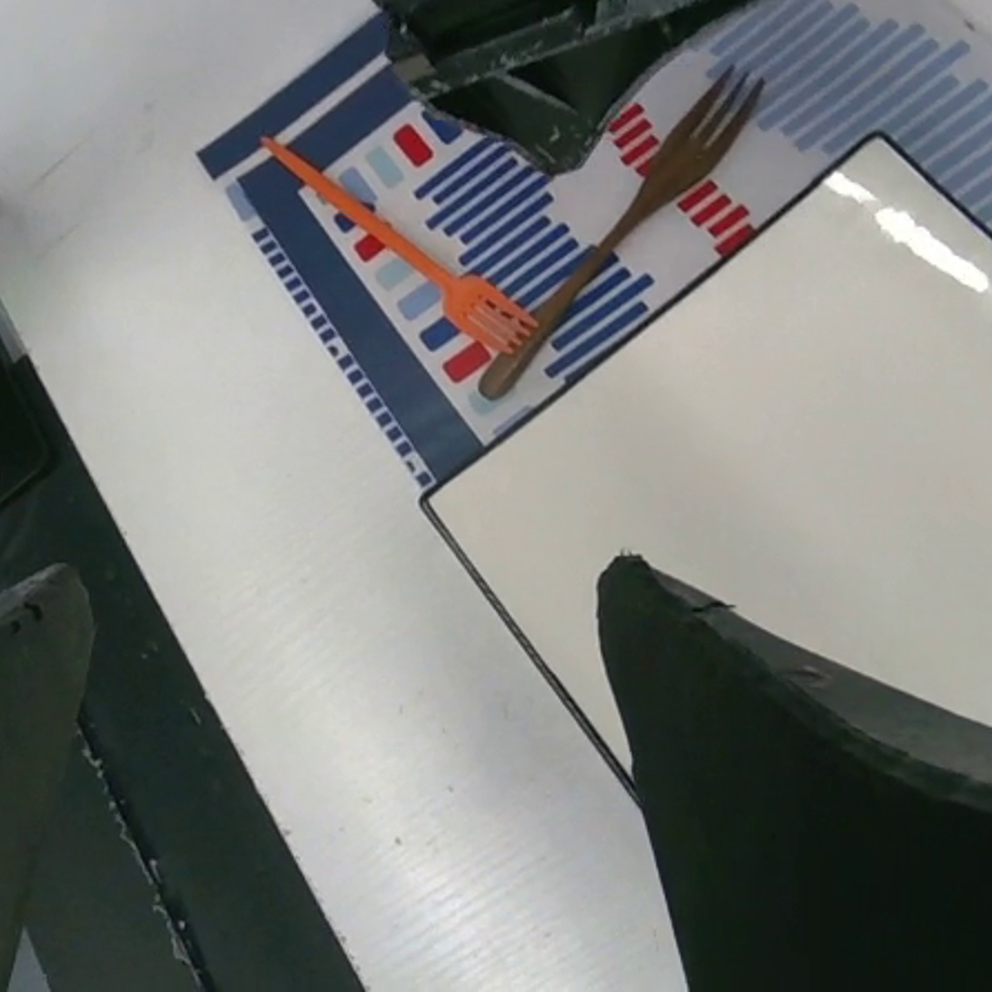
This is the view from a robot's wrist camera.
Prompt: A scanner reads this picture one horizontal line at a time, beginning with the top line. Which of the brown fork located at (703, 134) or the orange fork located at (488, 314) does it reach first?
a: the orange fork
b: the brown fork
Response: b

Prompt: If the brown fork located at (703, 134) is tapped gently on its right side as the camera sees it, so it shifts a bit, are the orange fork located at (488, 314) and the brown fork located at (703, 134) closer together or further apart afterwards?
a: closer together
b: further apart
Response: a

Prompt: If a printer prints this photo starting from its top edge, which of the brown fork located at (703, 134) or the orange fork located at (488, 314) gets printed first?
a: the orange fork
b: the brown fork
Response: b

